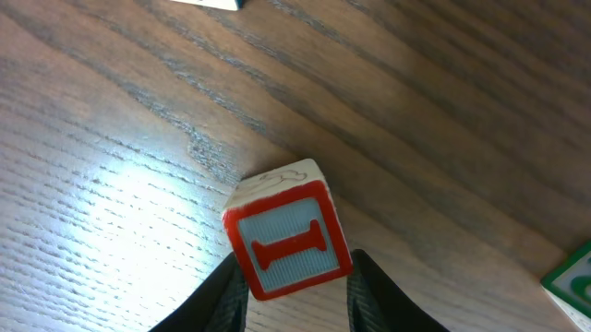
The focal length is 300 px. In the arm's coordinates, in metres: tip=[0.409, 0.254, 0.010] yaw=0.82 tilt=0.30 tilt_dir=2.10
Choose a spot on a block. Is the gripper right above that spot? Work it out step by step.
Block: at (282, 225)
Spot straight below the gripper: (291, 274)
Offset right in the picture ≈ -0.004 m
Offset up in the picture ≈ 0.021 m
Picture right, in the arm's axes = (cos(yaw), sin(yaw)) = (cos(0.82), sin(0.82)) = (0.682, 0.731)
Picture up, in the arm's axes = (-sin(yaw), cos(yaw)) = (-0.731, 0.682)
Move = offset right × picture right + offset up × picture up = -0.004 × (0.682, 0.731) + 0.021 × (-0.731, 0.682) = (-0.018, 0.011) m
New position = tip + move = (0.409, 0.254) + (-0.018, 0.011) = (0.391, 0.265) m
Length of the move = √((-0.018)² + 0.011²) = 0.021 m
Lined up (within 0.02 m)? 0.021 ≥ 0.02, so no
